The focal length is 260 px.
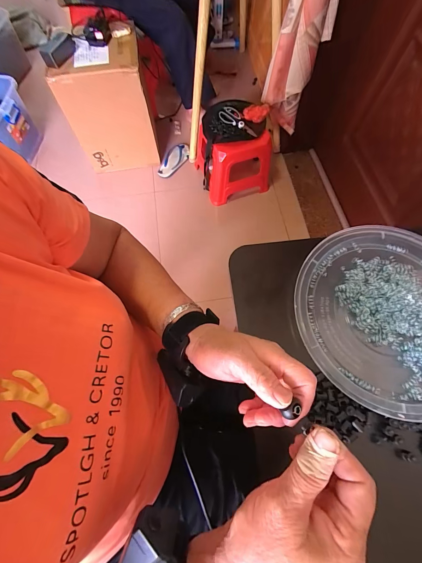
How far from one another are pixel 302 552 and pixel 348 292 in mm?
265

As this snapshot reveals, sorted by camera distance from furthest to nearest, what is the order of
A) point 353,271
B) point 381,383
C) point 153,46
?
point 153,46, point 353,271, point 381,383

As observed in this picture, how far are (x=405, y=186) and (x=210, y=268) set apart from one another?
2.842 ft

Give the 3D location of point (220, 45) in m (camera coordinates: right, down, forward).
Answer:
(0.063, -1.639, 1.835)

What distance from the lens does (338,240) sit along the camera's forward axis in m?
0.365

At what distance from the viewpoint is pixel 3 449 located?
163 millimetres

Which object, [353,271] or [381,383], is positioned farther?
[353,271]

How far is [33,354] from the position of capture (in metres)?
0.194

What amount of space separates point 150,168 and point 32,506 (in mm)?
1439

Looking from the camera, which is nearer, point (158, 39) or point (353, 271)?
point (353, 271)

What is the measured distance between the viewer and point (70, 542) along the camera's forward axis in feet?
0.627

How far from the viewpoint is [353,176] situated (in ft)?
4.060

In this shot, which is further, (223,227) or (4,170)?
(223,227)

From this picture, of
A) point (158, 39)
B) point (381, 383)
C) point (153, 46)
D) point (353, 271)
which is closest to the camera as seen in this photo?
point (381, 383)

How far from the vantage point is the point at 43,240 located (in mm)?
220

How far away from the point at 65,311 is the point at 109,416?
0.332ft

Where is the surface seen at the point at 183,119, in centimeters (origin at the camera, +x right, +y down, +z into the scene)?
(-16.1, -94.0, 153.5)

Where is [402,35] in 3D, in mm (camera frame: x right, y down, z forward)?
(605, -778, 838)

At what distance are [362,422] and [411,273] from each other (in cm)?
20.1

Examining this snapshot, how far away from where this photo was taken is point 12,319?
0.185 metres

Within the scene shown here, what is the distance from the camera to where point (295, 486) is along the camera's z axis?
0.573 ft

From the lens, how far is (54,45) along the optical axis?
1017 mm

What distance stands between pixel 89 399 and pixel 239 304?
7.84 inches
